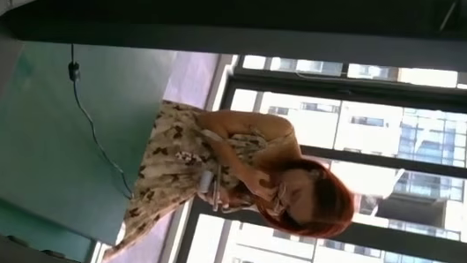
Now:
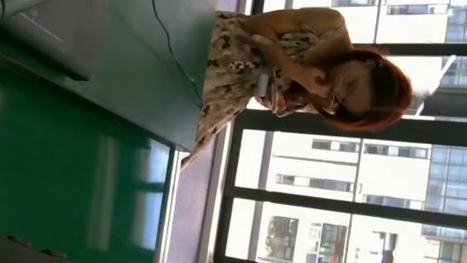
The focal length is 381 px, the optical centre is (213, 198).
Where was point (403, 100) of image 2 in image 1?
[345, 214]
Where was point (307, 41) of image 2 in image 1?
[257, 144]
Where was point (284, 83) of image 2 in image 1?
[231, 180]
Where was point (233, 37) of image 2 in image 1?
[186, 129]
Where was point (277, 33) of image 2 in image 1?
[227, 132]
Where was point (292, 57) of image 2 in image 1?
[241, 157]
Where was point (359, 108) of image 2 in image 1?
[302, 218]
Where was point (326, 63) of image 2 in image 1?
[272, 168]
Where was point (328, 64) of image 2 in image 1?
[274, 169]
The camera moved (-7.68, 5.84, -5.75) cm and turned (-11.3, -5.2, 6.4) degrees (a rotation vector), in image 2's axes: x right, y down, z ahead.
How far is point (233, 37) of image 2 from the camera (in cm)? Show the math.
Same point in image 1: (186, 129)
Lens distortion: small
Without the rotation = (186, 129) rotated by (11.3, 5.2, -6.4) degrees = (208, 50)
Parallax in x = 208 - 233 = -25 px
Pixels from centre = 208 - 213 = -5 px
Depth = (focal length * move right - pixels from centre * move ahead) / parallax = (381 * (-7.68) - (-5) * (-5.75)) / (-25) = (-2926.08 - 28.75) / (-25) = -2954.83 / (-25) = 118.2 cm
